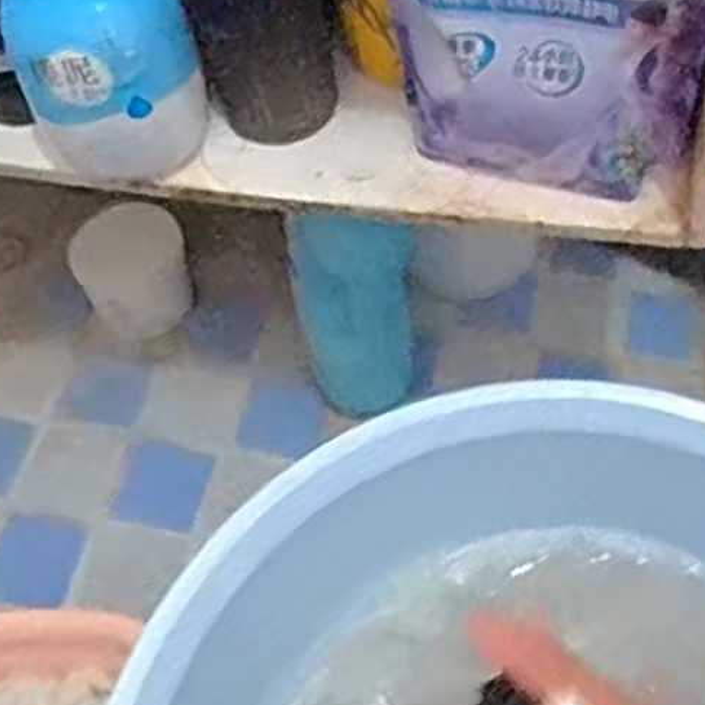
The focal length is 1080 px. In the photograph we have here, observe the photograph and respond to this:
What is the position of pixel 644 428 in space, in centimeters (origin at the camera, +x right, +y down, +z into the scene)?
(14.5, 3.7, 52.9)

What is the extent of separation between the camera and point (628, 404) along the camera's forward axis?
20.69 inches

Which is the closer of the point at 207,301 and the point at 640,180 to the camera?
the point at 640,180

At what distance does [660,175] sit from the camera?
56.4cm

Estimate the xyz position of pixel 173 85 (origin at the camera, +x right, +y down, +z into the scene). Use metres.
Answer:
(-0.093, -0.140, 0.565)

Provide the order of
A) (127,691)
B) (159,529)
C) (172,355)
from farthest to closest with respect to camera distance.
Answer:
(172,355) > (159,529) > (127,691)

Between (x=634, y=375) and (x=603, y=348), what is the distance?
1.40 inches

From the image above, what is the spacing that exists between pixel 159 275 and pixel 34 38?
424 millimetres

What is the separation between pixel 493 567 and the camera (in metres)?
0.582

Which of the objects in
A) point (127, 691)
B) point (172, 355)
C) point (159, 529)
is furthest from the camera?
point (172, 355)

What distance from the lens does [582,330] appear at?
3.102 ft

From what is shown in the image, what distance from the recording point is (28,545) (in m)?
0.856

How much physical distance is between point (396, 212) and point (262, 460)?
0.345 meters

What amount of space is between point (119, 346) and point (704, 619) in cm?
55.1

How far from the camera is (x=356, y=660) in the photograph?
1.865 feet

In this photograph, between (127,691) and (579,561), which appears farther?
(579,561)

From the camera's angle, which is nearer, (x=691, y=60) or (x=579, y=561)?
(x=691, y=60)

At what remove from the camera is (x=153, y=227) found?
3.023ft

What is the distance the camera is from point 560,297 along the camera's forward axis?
0.948 meters

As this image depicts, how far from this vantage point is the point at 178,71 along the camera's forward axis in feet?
1.868

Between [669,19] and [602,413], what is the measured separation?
0.192 m

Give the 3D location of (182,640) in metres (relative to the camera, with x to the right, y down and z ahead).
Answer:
(-0.072, 0.123, 0.489)

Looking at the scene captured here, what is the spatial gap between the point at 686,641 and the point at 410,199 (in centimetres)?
27.2
